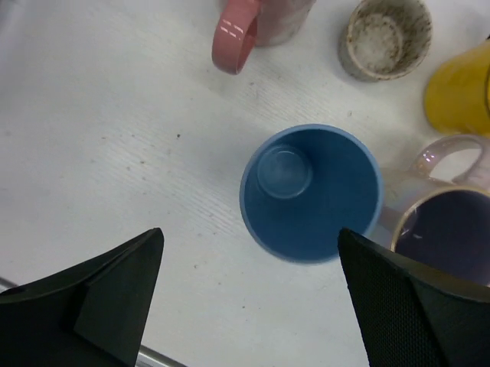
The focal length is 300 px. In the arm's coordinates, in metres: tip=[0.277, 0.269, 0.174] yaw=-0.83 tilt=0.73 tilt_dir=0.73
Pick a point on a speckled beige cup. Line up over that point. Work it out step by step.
Speckled beige cup: pixel (387, 37)
Where the gripper would land: (248, 210)
Gap right in the picture ≈ 0.131 m
Gap up in the picture ≈ 0.138 m
Picture right, in the arm's axes = (cos(yaw), sin(yaw)) = (cos(-0.83), sin(-0.83)) = (0.675, -0.738)
Picture up, in the arm's axes = (-sin(yaw), cos(yaw)) = (0.738, 0.675)
Move = gap right × picture right + gap up × picture up = 0.131 × (0.675, -0.738) + 0.138 × (0.738, 0.675) = (0.190, -0.004) m
New position = tip + move = (0.277, 0.269) + (0.190, -0.004) = (0.467, 0.265) m
Length of the move = √(0.190² + (-0.004)²) = 0.190 m
Lined up to begin with (within 0.02 m)? 0.190 ≥ 0.02, so no
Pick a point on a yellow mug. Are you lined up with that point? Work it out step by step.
Yellow mug: pixel (456, 101)
Where the gripper would land: (248, 210)
Gap right in the picture ≈ 0.176 m
Gap up in the picture ≈ 0.074 m
Picture right, in the arm's axes = (cos(yaw), sin(yaw)) = (cos(-0.83), sin(-0.83)) = (0.675, -0.738)
Picture up, in the arm's axes = (-sin(yaw), cos(yaw)) = (0.738, 0.675)
Move = gap right × picture right + gap up × picture up = 0.176 × (0.675, -0.738) + 0.074 × (0.738, 0.675) = (0.173, -0.080) m
New position = tip + move = (0.277, 0.269) + (0.173, -0.080) = (0.450, 0.189) m
Length of the move = √(0.173² + (-0.080)²) = 0.191 m
Lined up (within 0.02 m)? 0.191 ≥ 0.02, so no
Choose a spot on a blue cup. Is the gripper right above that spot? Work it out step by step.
Blue cup: pixel (311, 181)
Where the gripper would land: (248, 210)
Gap right in the picture ≈ 0.064 m
Gap up in the picture ≈ 0.001 m
Picture right, in the arm's axes = (cos(yaw), sin(yaw)) = (cos(-0.83), sin(-0.83)) = (0.675, -0.738)
Picture up, in the arm's axes = (-sin(yaw), cos(yaw)) = (0.738, 0.675)
Move = gap right × picture right + gap up × picture up = 0.064 × (0.675, -0.738) + 0.001 × (0.738, 0.675) = (0.044, -0.047) m
New position = tip + move = (0.277, 0.269) + (0.044, -0.047) = (0.321, 0.222) m
Length of the move = √(0.044² + (-0.047)²) = 0.064 m
Lined up (within 0.02 m)? 0.064 ≥ 0.02, so no
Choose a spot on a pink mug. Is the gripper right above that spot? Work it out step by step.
Pink mug: pixel (250, 23)
Where the gripper would land: (248, 210)
Gap right in the picture ≈ 0.002 m
Gap up in the picture ≈ 0.112 m
Picture right, in the arm's axes = (cos(yaw), sin(yaw)) = (cos(-0.83), sin(-0.83)) = (0.675, -0.738)
Picture up, in the arm's axes = (-sin(yaw), cos(yaw)) = (0.738, 0.675)
Move = gap right × picture right + gap up × picture up = 0.002 × (0.675, -0.738) + 0.112 × (0.738, 0.675) = (0.084, 0.074) m
New position = tip + move = (0.277, 0.269) + (0.084, 0.074) = (0.361, 0.343) m
Length of the move = √(0.084² + 0.074²) = 0.112 m
Lined up (within 0.02 m)? 0.112 ≥ 0.02, so no
